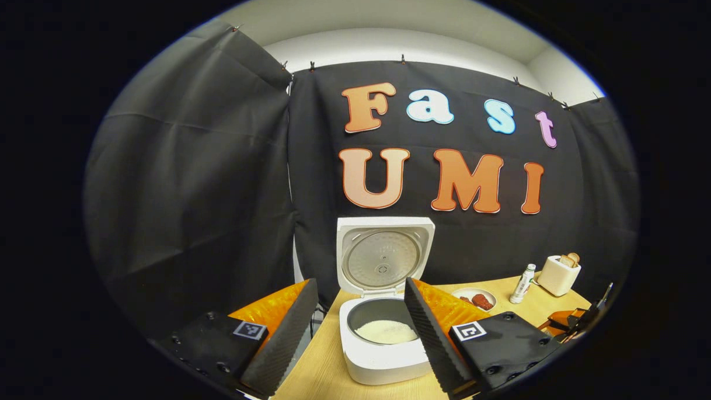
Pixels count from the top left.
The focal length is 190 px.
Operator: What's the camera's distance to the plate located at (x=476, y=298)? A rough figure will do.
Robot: 55 centimetres
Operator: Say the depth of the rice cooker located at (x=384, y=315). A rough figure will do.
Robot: 45 centimetres
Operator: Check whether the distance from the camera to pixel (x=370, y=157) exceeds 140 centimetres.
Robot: no
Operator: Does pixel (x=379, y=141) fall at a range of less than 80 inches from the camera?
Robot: yes
